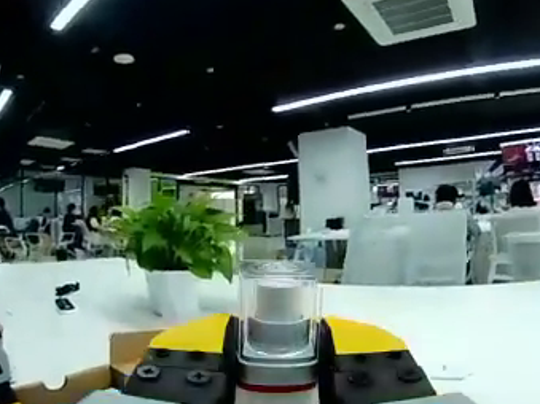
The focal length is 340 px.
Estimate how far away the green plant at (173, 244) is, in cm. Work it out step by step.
True size ≈ 17.8 cm
Edge pixels: (170, 270), (179, 202)
Size in the image = √((179 − 170)² + (270 − 202)²) = 69 px
Depth = focal length × true size ÷ size in the image = 340 × 17.8 ÷ 69 = 87.7 cm
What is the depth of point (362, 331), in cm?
9.4
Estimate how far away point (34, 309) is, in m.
0.722
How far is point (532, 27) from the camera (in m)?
2.291
